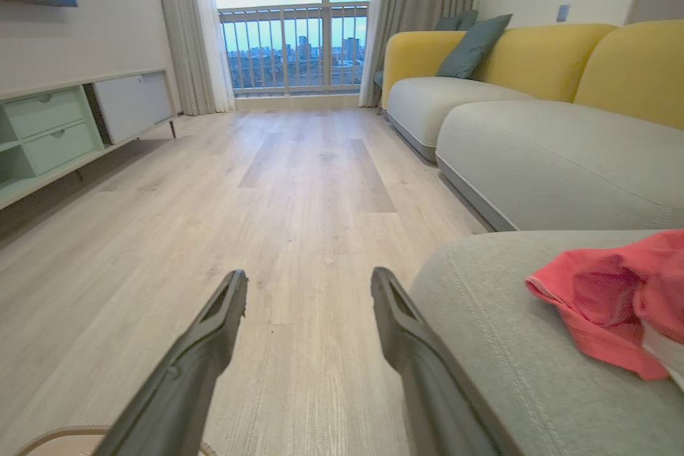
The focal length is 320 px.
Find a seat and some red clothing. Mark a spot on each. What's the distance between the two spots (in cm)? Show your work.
Seat: pixel (575, 406), depth ≈ 24.0 cm
Red clothing: pixel (643, 280), depth ≈ 24.1 cm
Gap across the image ≈ 11.3 cm
Depth gap = 24.1 - 24.0 = 0.1 cm
Straight-line distance = sqrt(gap across the image^2 + depth gap^2) = sqrt(11.3^2 + 0.1^2) = 11.3 cm
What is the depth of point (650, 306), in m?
0.227
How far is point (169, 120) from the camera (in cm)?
243.7
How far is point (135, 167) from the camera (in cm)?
200.3
